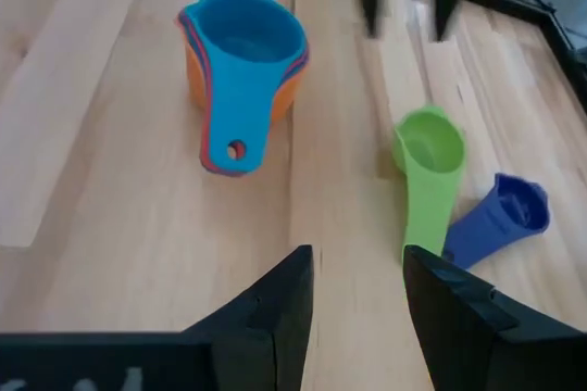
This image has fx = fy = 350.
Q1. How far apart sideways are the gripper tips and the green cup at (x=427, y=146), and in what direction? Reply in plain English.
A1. It's 0.071 meters to the right.

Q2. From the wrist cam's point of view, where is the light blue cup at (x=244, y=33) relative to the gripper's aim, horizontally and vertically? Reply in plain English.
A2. It needs 0.073 meters to the left and 0.078 meters up.

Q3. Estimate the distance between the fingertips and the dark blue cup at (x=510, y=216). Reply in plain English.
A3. Something like 0.240 meters.

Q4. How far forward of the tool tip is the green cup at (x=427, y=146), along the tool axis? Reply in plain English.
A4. It's 0.199 meters.

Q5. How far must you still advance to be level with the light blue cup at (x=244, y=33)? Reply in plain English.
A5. The light blue cup at (x=244, y=33) is 0.183 meters ahead.

